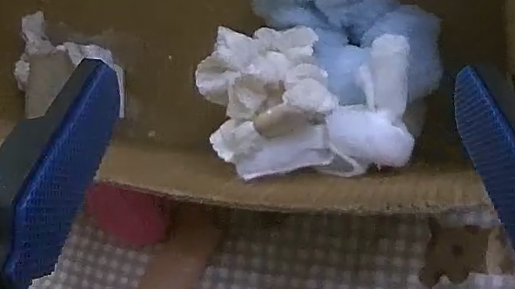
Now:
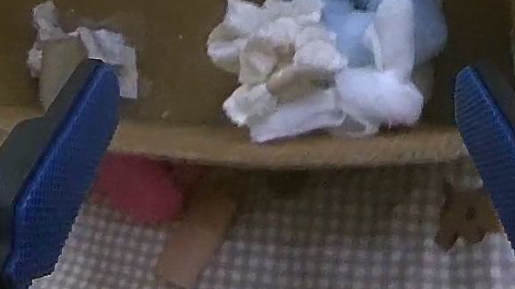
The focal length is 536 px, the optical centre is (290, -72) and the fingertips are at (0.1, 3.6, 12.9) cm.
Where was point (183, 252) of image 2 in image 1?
[166, 276]
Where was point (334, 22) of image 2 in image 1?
[327, 56]
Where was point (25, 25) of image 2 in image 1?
[14, 35]
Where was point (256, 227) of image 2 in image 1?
[239, 255]
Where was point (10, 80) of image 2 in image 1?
out of view
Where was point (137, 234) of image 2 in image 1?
[119, 256]
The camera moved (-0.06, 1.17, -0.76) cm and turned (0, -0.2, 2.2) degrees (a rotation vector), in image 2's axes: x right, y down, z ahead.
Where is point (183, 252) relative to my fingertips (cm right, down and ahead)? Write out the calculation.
In image 1: (166, 276)
Lens distortion: too large to triangulate
Depth by eye: about 20.9 cm
Right of the camera: about -4.9 cm
Down from the camera: about 14.8 cm
Offset = (right, down, depth) - fingertips = (-4.9, 14.8, 20.9) - (0.1, 3.6, 12.9) = (-5.0, 11.2, 8.0) cm
Between the fingers? no
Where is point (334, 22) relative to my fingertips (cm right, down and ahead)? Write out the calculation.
In image 1: (327, 56)
Lens distortion: small
Without the rotation = (327, 56) rotated by (0, 0.2, -2.2) degrees = (334, 54)
Parallax in y = 54 - 22 = 32 px
Pixels from centre = 54 - (-72) = 126 px
Depth = (focal length * move down - pixels from centre * move ahead) / parallax = (536 * 1.17 - 126 * (-0.76)) / 32 = (627.12 - (-95.76)) / 32 = 722.88 / 32 = 22.6 cm
Right of the camera = (x - centre x) * depth / focal length = (334 - 290) * 22.6 / 536 = 1.9 cm
Down from the camera = (y - centre y) * depth / focal length = (22 - (-72)) * 22.6 / 536 = 4.0 cm
Offset = (right, down, depth) - fingertips = (1.9, 4.0, 22.6) - (0.1, 3.6, 12.9) = (1.8, 0.4, 9.7) cm
Between the fingers? no
